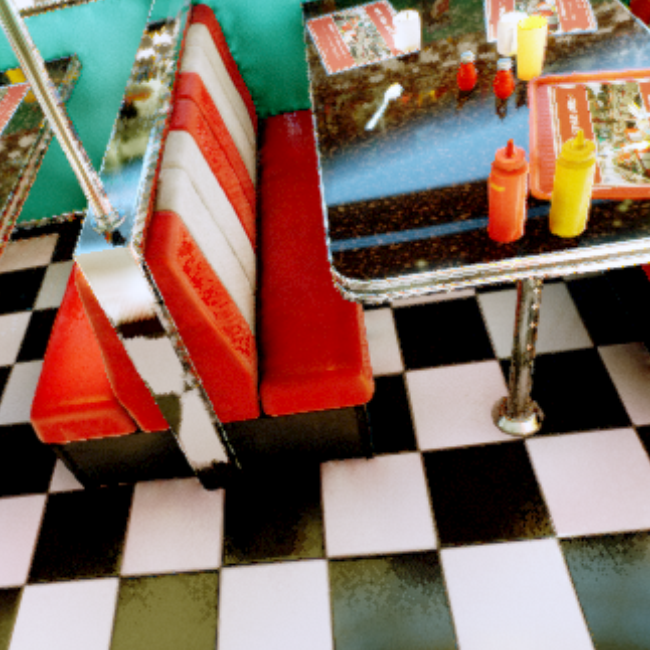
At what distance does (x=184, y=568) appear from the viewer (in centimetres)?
202

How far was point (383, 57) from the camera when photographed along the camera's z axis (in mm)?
2171

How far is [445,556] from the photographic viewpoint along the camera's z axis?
1.96 metres

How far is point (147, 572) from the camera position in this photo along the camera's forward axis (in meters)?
2.03

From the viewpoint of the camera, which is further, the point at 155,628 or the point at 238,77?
the point at 238,77

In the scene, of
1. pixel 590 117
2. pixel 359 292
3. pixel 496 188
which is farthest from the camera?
pixel 590 117

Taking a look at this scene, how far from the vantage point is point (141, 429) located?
2.01 meters

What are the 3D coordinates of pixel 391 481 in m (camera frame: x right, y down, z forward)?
(0.20, 0.51, 2.14)

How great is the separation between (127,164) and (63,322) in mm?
804

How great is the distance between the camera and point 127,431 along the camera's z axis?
2.00 m

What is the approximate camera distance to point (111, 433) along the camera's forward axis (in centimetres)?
200

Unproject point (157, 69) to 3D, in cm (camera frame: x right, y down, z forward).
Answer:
(-54, -82, 199)

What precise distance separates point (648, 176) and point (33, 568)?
2132mm

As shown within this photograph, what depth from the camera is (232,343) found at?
1.76m

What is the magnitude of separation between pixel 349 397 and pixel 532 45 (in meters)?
1.12

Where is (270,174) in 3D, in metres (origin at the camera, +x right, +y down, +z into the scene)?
(-0.24, -0.62, 2.61)

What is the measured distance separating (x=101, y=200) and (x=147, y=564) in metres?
1.23

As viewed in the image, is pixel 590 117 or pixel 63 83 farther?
pixel 63 83

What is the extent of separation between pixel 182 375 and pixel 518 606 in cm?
111

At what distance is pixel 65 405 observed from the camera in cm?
194

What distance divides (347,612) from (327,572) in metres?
0.13

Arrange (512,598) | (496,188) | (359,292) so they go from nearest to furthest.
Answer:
(496,188), (359,292), (512,598)
